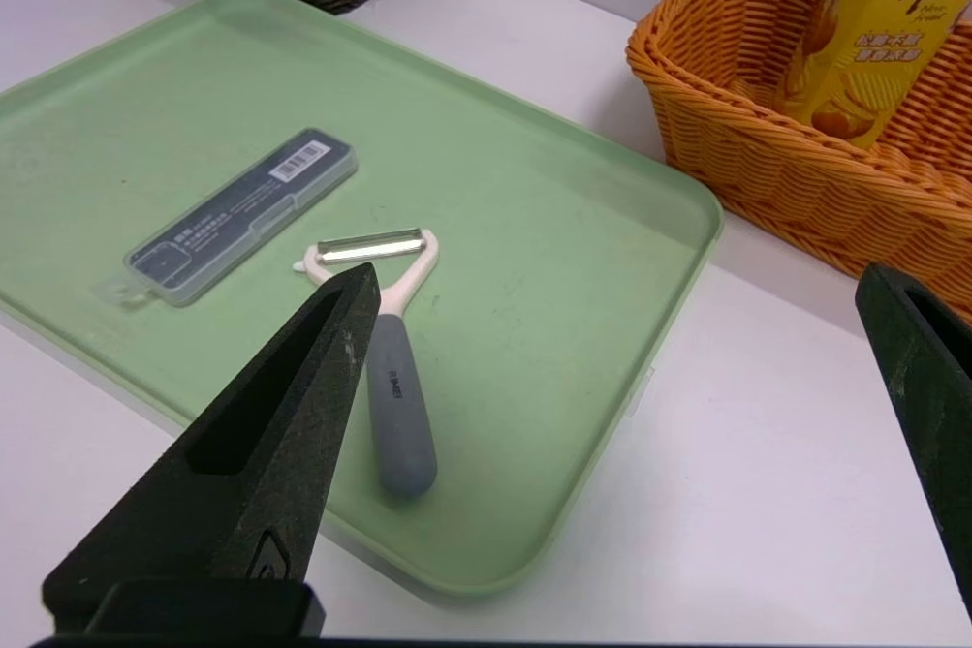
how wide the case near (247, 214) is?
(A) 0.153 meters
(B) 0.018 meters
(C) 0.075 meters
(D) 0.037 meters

(D)

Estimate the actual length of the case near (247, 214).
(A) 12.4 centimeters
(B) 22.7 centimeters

(A)

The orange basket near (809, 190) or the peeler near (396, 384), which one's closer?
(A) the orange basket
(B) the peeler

(B)

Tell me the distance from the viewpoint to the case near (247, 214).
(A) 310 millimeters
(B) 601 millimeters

(A)

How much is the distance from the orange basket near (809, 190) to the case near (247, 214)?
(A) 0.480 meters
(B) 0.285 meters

(B)

